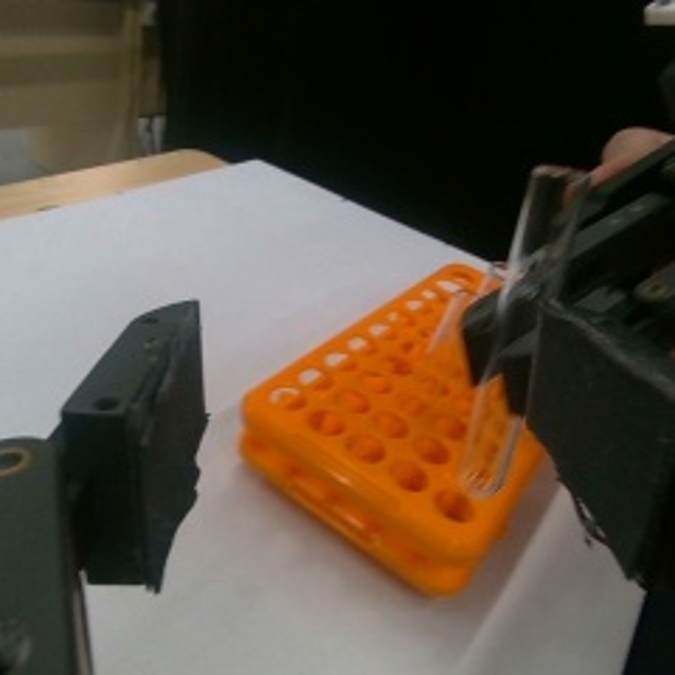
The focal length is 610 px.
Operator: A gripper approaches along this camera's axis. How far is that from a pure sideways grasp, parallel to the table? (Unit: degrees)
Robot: 33 deg.
